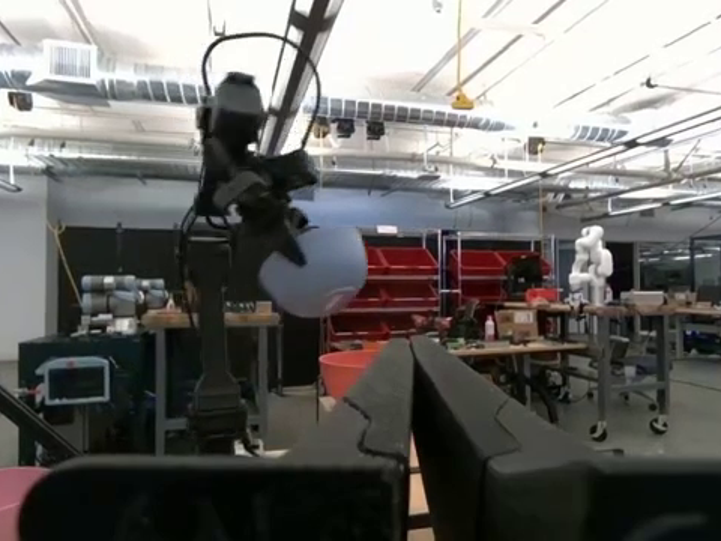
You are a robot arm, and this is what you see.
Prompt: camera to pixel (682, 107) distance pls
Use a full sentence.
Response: Pixel (682, 107) appears at a camera distance of 455.7 centimetres.

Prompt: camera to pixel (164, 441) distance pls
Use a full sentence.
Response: Pixel (164, 441) appears at a camera distance of 269.1 centimetres.

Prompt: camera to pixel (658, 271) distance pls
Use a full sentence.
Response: Pixel (658, 271) appears at a camera distance of 529.4 centimetres.

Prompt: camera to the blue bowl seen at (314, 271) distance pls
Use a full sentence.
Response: The blue bowl seen at (314, 271) appears at a camera distance of 60.7 centimetres.

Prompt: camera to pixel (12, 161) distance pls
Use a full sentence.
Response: Pixel (12, 161) appears at a camera distance of 468.1 centimetres.

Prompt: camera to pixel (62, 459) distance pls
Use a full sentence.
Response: Pixel (62, 459) appears at a camera distance of 66.8 centimetres.

